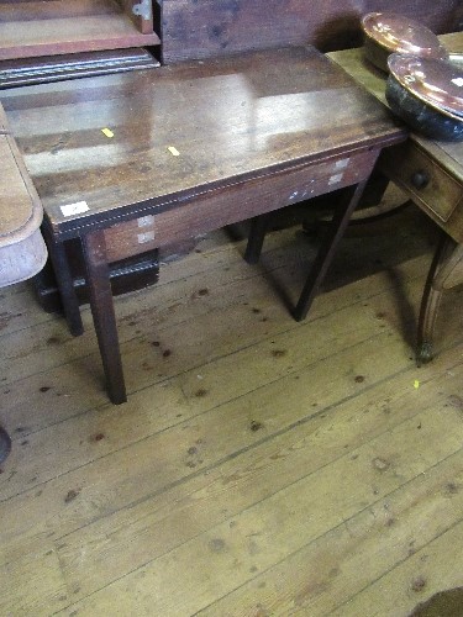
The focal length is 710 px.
| camera-to-copper pan lid seen at (x=401, y=35) distance | 221 cm |
| farthest of the point at (x=362, y=58) and the point at (x=15, y=74) | the point at (x=362, y=58) |
| the point at (x=80, y=492) depth (from camera) | 213 cm |
| the copper pan lid seen at (x=401, y=35) to the point at (x=15, y=74) dist | 118 cm |
| the point at (x=109, y=526) range from camera | 208 cm |
| point-to-point distance the point at (x=362, y=58)–the point at (x=80, y=492) | 160 cm |
